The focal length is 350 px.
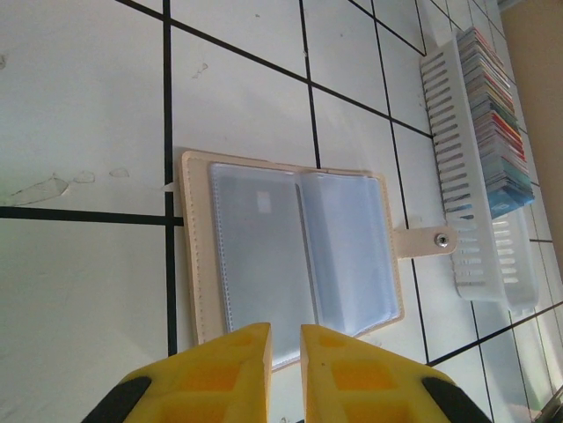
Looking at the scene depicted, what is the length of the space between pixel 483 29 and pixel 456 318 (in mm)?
521

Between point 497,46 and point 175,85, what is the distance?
682 millimetres

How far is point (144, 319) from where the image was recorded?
134mm

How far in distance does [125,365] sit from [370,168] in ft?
0.670

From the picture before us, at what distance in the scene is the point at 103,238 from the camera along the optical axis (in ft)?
0.427

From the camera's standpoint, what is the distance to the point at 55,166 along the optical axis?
0.124m

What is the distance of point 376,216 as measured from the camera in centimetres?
23.9

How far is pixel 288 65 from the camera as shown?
22.2 cm

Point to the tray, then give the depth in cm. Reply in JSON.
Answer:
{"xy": [462, 219], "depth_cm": 31.4}

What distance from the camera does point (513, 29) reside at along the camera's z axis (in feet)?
2.338

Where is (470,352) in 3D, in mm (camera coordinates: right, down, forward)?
(171, 125, 309)

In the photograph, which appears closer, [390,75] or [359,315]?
[359,315]

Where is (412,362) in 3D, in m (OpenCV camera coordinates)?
(0.027, 0.030, 0.070)

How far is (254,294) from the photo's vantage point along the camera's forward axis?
16.1cm

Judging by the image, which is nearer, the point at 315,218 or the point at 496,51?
the point at 315,218

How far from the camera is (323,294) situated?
19.0cm

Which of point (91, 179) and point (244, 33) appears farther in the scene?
point (244, 33)

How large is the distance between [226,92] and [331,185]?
81mm
